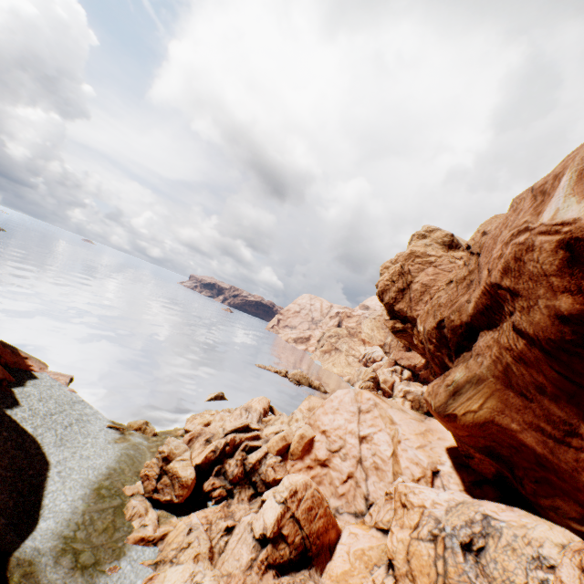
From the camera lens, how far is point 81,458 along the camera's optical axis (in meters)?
17.9

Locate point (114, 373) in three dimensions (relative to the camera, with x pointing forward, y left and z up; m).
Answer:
(33.88, 20.59, -9.47)

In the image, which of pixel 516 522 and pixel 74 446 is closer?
pixel 516 522

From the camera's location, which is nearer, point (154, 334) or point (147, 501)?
point (147, 501)

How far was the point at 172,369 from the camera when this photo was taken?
42.6 metres

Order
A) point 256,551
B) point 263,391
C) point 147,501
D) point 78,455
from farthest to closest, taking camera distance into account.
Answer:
point 263,391 > point 78,455 > point 147,501 > point 256,551

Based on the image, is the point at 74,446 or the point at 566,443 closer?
the point at 566,443

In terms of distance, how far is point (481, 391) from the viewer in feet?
38.5

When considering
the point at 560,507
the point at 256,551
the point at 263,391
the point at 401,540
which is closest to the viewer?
the point at 560,507

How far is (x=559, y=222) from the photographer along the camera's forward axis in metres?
8.79

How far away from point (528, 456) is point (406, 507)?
606 centimetres

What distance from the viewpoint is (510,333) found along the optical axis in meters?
10.6

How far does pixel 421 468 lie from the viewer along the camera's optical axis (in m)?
15.9

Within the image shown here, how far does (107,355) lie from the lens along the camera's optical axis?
38.2 meters

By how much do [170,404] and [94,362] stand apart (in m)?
11.2

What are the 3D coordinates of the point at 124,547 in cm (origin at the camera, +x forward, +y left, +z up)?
(1405, 806, -1232)

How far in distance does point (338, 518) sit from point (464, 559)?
936cm

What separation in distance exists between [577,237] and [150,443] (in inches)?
1103

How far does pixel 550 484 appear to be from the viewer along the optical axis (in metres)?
10.1

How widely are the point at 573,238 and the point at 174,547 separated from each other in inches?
809

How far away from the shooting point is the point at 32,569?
36.2 feet

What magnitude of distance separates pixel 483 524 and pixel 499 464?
279cm

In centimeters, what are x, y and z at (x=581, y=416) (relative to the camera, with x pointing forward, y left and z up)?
(912, -905, -389)
